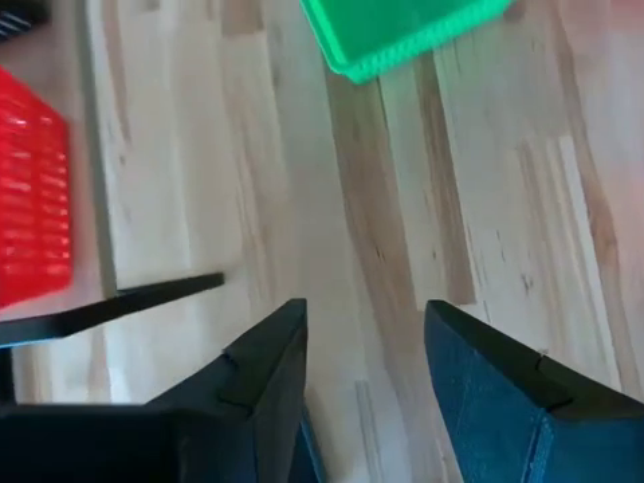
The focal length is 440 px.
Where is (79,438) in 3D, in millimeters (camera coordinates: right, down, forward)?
(-19, 15, 34)

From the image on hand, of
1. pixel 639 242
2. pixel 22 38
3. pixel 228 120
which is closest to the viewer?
pixel 22 38

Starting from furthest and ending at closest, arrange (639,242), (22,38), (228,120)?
1. (228,120)
2. (639,242)
3. (22,38)

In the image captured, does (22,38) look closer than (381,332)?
Yes

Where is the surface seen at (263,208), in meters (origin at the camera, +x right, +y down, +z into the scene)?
(-0.048, -0.027, 0.361)

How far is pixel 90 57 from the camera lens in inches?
9.52

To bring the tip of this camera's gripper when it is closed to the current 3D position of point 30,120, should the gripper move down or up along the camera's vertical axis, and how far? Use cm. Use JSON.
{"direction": "up", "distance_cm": 7.5}

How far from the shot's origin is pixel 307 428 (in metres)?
0.330

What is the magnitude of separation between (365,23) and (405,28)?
0.109 feet

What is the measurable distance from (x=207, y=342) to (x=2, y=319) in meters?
0.179

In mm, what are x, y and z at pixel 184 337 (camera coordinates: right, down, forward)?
(-115, 80, 366)

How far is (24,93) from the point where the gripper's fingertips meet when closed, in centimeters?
19.1

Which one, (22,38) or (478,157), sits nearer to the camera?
(22,38)

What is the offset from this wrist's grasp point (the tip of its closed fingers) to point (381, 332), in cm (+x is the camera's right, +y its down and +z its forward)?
(3.3, 5.0, 22.6)

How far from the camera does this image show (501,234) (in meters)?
0.323

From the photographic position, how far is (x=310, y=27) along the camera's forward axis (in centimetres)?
36.4

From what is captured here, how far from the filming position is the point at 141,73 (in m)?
0.391

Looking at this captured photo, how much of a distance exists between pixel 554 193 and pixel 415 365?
6.54 inches

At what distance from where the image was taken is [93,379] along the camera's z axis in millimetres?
380

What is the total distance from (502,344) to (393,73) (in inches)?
12.24

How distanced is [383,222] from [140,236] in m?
0.209

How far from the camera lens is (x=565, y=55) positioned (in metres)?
0.324

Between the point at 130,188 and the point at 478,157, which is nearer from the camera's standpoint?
the point at 478,157

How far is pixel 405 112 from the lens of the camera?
1.128 ft

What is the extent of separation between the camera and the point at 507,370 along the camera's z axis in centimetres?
6.8

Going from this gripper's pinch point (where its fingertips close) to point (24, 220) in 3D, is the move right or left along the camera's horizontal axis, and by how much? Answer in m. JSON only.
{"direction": "left", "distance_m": 0.141}

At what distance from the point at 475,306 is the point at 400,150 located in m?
0.133
